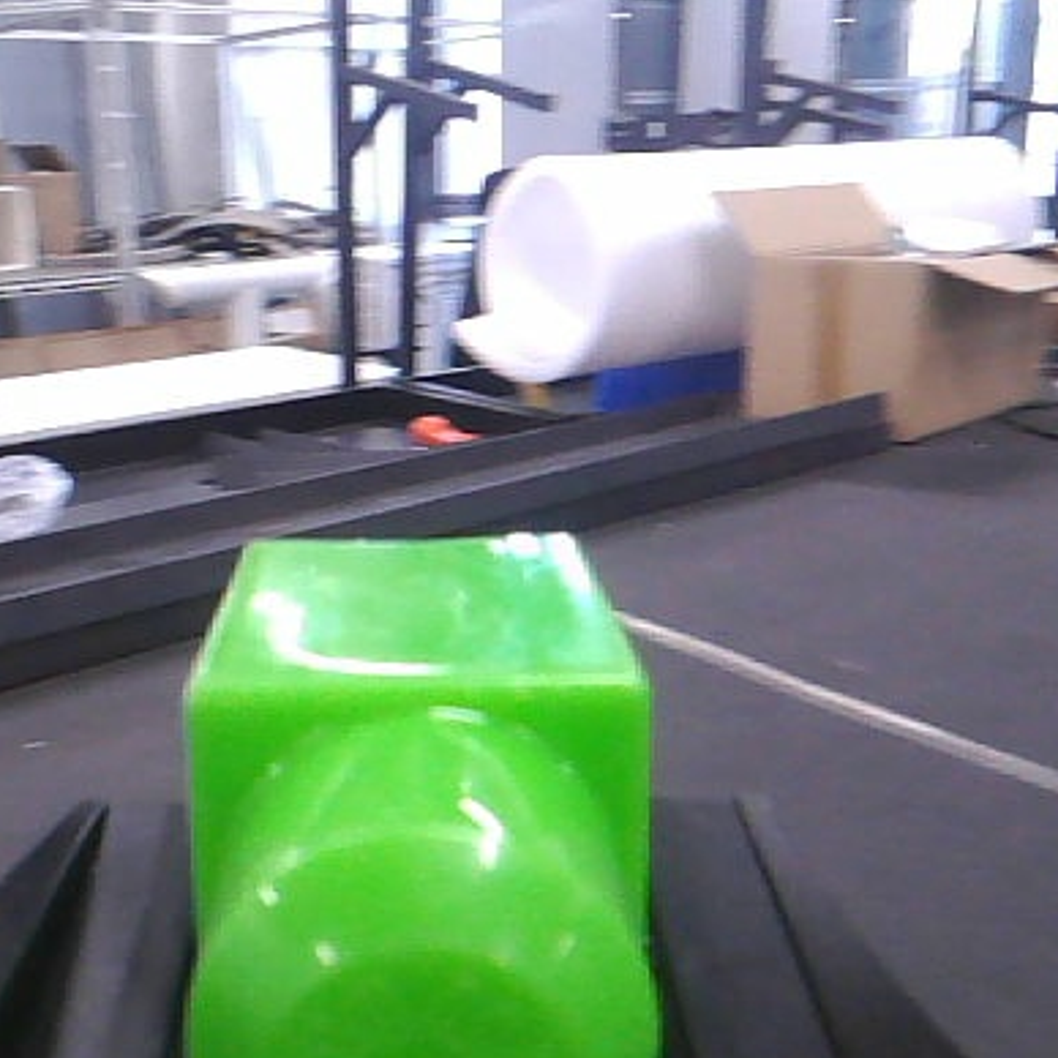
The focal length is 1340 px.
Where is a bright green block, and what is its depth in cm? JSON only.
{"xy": [424, 1007], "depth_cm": 9.1}
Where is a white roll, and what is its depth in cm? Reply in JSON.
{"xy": [612, 252], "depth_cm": 189.7}
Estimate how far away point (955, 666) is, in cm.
104.8
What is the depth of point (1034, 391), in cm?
202.9
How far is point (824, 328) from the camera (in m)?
1.831
